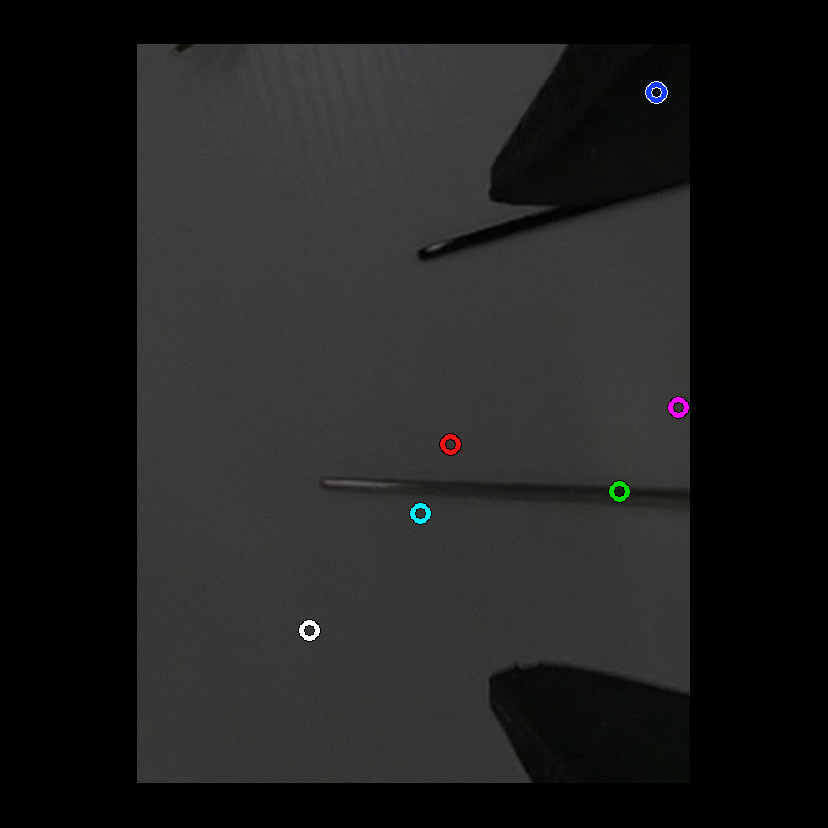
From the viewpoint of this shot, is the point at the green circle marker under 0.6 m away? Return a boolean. true
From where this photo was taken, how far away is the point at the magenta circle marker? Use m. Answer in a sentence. The image puts the point at the magenta circle marker at a depth of 0.269 m.
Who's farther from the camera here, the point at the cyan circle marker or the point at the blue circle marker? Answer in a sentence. Checking the point at the cyan circle marker against the point at the blue circle marker, the farther from the camera turns out to be the point at the cyan circle marker.
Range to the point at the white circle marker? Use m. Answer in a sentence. The z-distance from the camera to the point at the white circle marker is 0.298 m.
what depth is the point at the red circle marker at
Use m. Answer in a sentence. The depth of the point at the red circle marker is 0.280 m.
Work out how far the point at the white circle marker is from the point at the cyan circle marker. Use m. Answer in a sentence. Taking depth into account, the point at the white circle marker and the point at the cyan circle marker are 0.052 m apart.
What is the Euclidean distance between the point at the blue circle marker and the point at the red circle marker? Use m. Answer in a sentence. Taking depth into account, the point at the blue circle marker and the point at the red circle marker are 0.189 m apart.
